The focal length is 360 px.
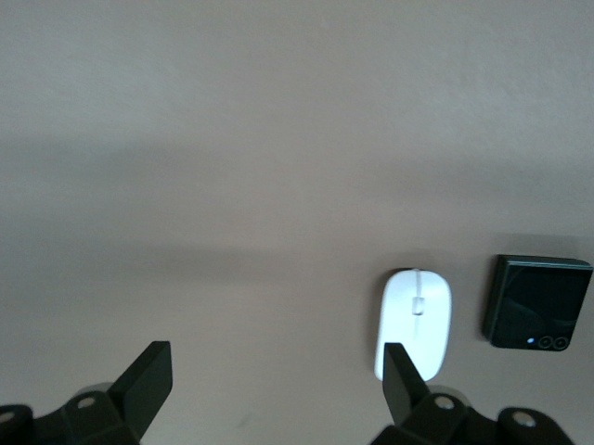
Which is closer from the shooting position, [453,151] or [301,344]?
[453,151]

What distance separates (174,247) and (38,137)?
138 millimetres

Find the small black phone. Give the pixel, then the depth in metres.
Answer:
(537, 302), 0.308 metres

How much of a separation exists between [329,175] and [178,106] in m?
0.130

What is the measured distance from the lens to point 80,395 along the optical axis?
104 millimetres

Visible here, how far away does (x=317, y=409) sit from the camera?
13.85 inches

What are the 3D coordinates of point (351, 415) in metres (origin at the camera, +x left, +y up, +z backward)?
(-0.051, -0.187, -0.353)

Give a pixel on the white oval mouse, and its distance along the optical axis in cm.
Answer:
(418, 320), 29.7 cm

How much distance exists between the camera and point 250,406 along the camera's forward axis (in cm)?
35.2

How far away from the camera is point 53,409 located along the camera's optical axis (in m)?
0.357

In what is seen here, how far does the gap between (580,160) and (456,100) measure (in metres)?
0.114

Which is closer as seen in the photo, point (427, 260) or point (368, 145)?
point (368, 145)

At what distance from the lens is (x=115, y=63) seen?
271mm

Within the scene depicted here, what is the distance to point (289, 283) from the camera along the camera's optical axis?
0.317 m

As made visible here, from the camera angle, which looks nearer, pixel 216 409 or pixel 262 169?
pixel 262 169

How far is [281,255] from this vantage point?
1.018 feet

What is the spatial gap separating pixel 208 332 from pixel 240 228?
0.106m

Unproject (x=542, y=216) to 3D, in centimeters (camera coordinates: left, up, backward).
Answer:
(-20.3, 0.8, -29.8)

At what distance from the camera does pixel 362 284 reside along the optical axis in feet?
1.038
